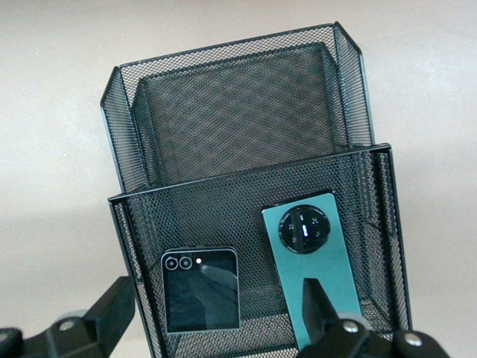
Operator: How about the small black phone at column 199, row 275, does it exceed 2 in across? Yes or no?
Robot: Yes.
